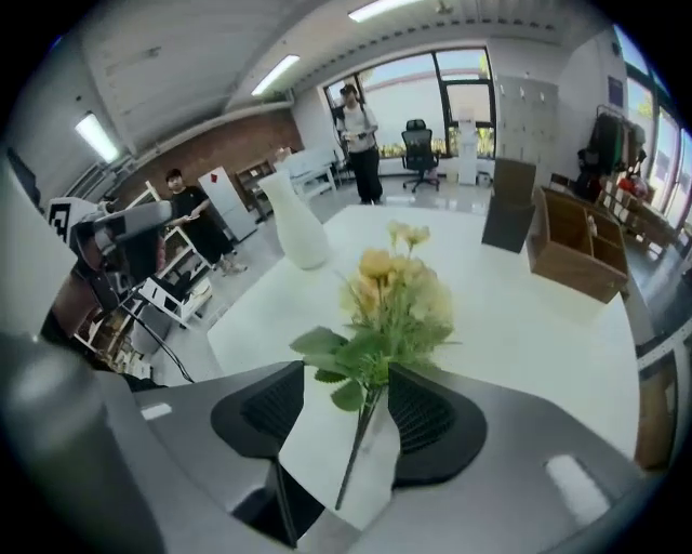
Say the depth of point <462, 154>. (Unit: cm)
184.8 cm
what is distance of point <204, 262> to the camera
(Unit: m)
2.537 m
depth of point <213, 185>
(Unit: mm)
2225 mm
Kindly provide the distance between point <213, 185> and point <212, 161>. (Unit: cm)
88.3 cm
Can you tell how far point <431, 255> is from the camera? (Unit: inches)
11.3 in
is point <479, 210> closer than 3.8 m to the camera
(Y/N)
Y
